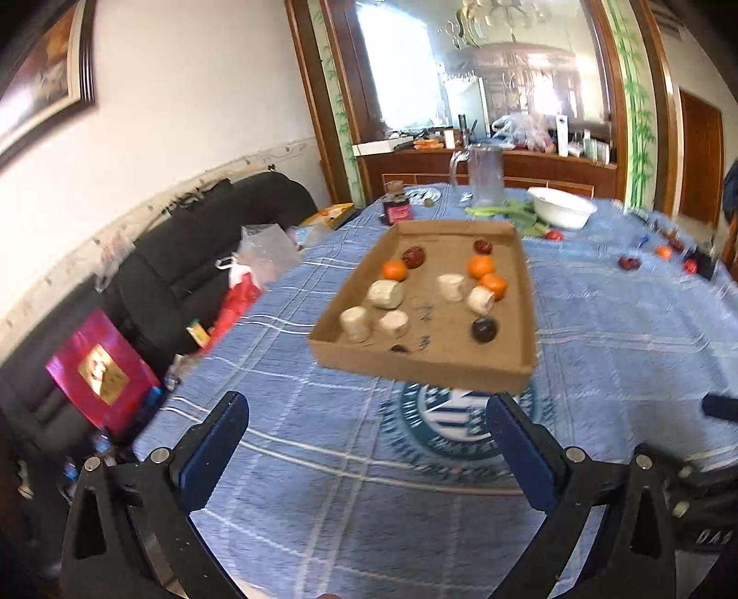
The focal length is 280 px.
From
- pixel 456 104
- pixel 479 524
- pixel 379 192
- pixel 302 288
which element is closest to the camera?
pixel 479 524

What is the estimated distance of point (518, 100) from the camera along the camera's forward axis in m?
2.776

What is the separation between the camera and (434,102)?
2.945 meters

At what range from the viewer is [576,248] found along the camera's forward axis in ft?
1.206

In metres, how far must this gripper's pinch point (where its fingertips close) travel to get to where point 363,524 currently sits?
0.107

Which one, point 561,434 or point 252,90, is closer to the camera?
point 561,434

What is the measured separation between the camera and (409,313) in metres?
0.320

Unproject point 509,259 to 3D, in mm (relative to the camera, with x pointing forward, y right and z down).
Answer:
(381, 212, -77)

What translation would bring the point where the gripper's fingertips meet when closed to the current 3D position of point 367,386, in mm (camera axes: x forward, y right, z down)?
(122, 0, 35)

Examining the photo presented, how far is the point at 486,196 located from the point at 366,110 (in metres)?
1.093

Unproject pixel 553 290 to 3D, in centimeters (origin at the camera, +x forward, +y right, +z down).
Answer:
(30.5, 23.6, -2.6)

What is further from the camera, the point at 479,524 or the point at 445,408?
the point at 445,408

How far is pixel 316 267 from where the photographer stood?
0.454 m

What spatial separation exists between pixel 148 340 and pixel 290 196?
0.937 metres

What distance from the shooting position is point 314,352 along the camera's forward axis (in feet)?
0.882

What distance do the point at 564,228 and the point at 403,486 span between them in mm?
521

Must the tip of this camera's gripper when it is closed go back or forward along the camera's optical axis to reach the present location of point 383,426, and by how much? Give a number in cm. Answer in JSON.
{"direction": "forward", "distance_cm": 8.4}

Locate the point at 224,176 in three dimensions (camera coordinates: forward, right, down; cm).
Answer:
(119.5, -72.8, -68.4)

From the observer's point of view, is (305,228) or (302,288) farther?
(305,228)

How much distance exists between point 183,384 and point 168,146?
4.233 feet

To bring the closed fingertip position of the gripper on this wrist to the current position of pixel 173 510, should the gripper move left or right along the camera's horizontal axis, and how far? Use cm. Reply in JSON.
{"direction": "left", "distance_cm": 4.4}

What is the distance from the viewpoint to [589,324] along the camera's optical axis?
24.7cm

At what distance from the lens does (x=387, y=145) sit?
1.116 metres

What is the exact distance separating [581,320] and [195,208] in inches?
50.99

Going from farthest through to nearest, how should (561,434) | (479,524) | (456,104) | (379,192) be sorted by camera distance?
1. (456,104)
2. (379,192)
3. (561,434)
4. (479,524)

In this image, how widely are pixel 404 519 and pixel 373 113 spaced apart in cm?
163.9

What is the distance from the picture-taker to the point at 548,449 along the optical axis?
0.062 metres
